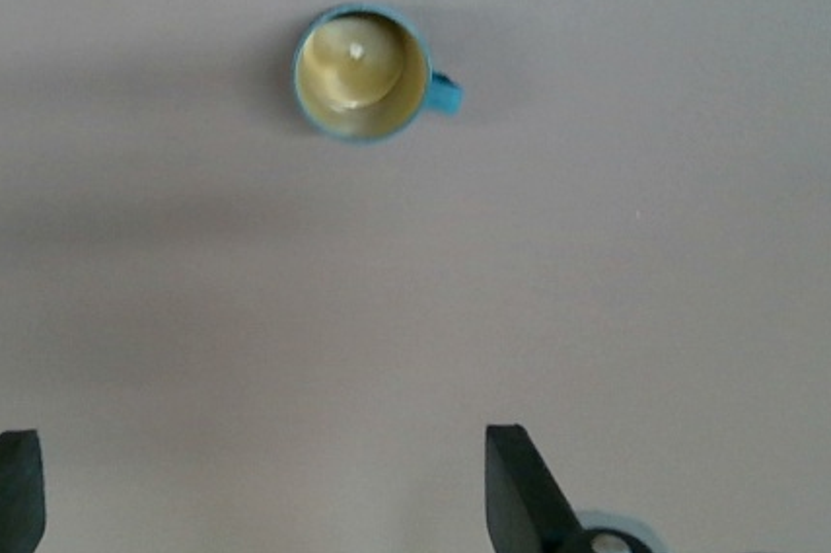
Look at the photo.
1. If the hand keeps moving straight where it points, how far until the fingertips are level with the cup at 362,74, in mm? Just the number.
380
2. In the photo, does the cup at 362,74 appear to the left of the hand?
No
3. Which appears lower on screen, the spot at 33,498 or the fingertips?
The spot at 33,498
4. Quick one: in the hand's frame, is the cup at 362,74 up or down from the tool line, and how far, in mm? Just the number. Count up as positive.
81
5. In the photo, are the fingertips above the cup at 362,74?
No
